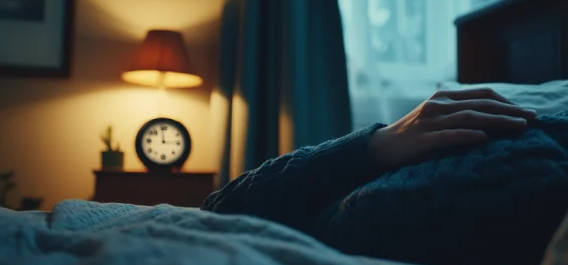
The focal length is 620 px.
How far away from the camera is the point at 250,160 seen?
232cm

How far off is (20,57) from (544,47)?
6.38 ft

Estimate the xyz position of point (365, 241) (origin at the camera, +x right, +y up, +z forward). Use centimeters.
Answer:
(7, -10, 56)

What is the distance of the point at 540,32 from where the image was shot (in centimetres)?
161

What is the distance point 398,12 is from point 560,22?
1023mm

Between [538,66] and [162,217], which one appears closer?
[162,217]

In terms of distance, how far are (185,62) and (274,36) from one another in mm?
355

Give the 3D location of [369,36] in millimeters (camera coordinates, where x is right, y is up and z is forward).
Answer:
(341, 382, 2463)

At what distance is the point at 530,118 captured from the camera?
0.62 metres

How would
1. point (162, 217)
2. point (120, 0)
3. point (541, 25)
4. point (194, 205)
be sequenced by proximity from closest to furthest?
point (162, 217) < point (541, 25) < point (194, 205) < point (120, 0)

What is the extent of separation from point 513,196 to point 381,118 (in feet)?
6.68

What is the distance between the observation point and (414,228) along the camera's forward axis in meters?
0.53

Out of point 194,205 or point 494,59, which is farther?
point 194,205

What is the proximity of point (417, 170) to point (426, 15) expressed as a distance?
2074mm

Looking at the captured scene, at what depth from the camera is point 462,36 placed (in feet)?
6.32

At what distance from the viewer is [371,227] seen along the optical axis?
56 cm

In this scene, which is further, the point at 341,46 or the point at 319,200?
the point at 341,46

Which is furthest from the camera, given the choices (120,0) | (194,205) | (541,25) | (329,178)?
(120,0)

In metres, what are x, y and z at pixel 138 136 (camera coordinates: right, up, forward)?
(-0.53, -0.01, 2.28)

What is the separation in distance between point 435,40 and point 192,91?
1.02 m

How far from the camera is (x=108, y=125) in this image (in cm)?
251

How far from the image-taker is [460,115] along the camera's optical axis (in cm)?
63

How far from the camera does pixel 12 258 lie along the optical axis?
0.43 meters
